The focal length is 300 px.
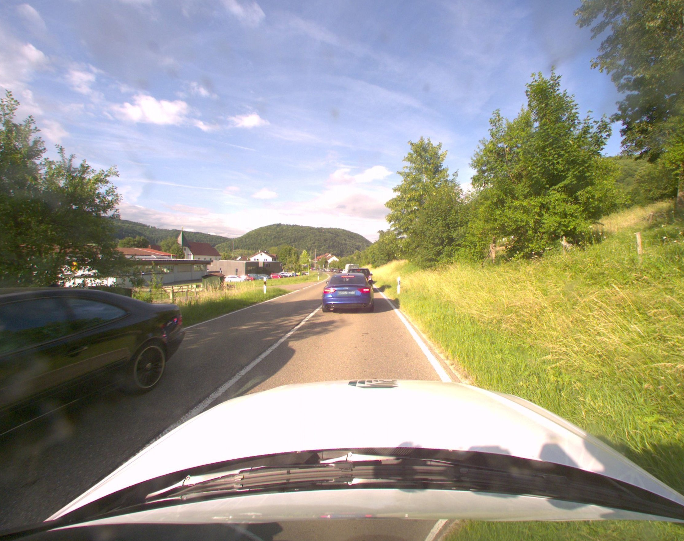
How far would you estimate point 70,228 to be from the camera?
337 inches

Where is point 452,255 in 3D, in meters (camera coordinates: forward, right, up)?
(23.08, 9.00, 1.17)

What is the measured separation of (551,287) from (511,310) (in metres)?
2.15

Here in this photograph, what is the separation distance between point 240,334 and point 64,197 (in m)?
4.72

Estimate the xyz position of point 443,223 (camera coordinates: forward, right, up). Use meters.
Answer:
(22.37, 8.03, 3.61)

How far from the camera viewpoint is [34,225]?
7650 millimetres

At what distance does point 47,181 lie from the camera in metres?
7.27

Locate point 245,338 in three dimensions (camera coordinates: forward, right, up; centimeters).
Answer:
(691, -213, -149)

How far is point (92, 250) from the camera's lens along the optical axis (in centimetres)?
880

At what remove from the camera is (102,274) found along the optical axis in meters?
9.46

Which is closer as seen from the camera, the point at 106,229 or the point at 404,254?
the point at 106,229

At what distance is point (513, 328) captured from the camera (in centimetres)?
574

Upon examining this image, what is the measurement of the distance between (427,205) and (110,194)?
68.4 feet

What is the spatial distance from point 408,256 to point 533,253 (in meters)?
22.0

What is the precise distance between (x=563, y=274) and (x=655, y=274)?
114 inches

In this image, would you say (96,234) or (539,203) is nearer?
(96,234)

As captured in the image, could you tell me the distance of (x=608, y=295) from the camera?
16.1 ft

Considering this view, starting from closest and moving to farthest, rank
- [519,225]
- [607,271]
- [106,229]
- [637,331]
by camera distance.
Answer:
1. [637,331]
2. [607,271]
3. [106,229]
4. [519,225]

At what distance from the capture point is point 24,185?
286 inches

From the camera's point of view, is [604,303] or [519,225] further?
[519,225]

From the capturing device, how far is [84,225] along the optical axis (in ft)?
25.7

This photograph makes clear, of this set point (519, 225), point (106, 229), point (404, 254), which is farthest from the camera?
point (404, 254)

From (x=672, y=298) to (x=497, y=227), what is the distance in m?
7.56
